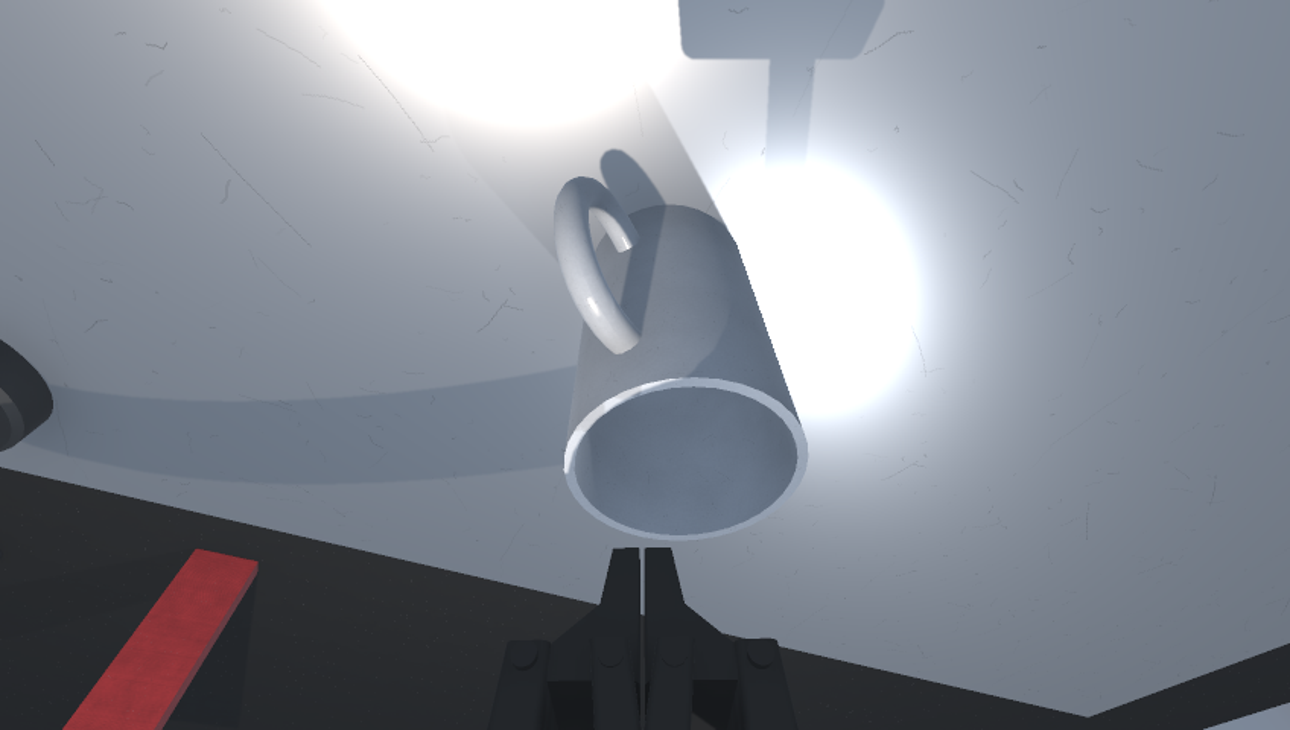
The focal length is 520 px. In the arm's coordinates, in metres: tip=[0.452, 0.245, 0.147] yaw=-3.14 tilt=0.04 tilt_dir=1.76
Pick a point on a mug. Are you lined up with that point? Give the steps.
Mug: pixel (677, 339)
Spot straight below the gripper: (638, 272)
Offset right in the picture ≈ 0.010 m
Offset up in the picture ≈ 0.029 m (measured parallel to the ground, though from here the point appears below the landing spot)
Picture right, in the arm's axes = (cos(yaw), sin(yaw)) = (cos(-3.14), sin(-3.14)) = (-1.000, -0.002)
Picture up, in the arm's axes = (-sin(yaw), cos(yaw)) = (0.002, -1.000)
Move = offset right · picture right + offset up · picture up = 0.010 · (-1.000, -0.002) + 0.029 · (0.002, -1.000) = (-0.010, -0.029) m
Target = tip + move = (0.452, 0.245) + (-0.010, -0.029) = (0.442, 0.216) m
Distance to move = √((-0.010)² + (-0.029)²) = 0.031 m
Lined up (within 0.02 m)? 0.031 ≥ 0.02, so no
